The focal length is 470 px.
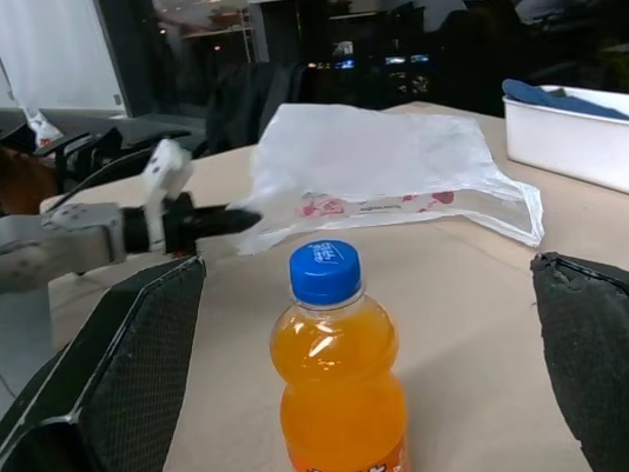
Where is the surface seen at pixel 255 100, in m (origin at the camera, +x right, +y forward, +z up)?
(-0.134, 1.041, 0.305)

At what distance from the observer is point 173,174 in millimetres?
388

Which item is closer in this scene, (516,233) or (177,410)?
(177,410)

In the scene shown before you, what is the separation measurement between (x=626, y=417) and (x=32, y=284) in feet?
1.397

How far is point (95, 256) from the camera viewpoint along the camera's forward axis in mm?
400

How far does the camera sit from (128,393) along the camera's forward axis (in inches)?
2.57

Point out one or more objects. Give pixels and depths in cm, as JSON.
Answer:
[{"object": "orange bottle", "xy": [336, 386], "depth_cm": 18.4}]

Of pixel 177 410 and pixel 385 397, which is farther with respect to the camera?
pixel 385 397

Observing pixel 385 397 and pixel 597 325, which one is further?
pixel 385 397

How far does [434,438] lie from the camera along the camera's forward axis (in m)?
0.261

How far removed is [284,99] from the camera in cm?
101.3

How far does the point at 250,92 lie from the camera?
41.16 inches

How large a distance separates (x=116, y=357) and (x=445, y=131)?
1.871 feet

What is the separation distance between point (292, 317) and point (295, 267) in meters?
0.024

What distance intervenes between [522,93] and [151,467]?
63.6 cm

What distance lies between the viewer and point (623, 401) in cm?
6.8

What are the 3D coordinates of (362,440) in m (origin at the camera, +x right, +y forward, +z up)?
(0.020, 0.193, -0.086)

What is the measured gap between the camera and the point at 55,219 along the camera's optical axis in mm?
394
